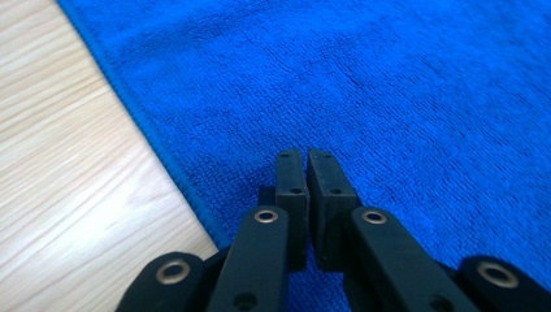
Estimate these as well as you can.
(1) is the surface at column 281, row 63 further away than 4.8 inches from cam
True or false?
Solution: True
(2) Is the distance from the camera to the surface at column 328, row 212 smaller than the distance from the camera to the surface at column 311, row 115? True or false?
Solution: True
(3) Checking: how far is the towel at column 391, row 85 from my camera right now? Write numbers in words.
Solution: Seven inches
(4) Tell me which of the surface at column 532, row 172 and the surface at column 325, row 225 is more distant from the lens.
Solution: The surface at column 532, row 172
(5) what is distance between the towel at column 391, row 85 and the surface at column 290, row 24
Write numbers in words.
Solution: Three inches
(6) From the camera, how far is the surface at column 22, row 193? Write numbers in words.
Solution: Five inches
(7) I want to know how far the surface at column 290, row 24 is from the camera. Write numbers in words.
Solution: Seven inches
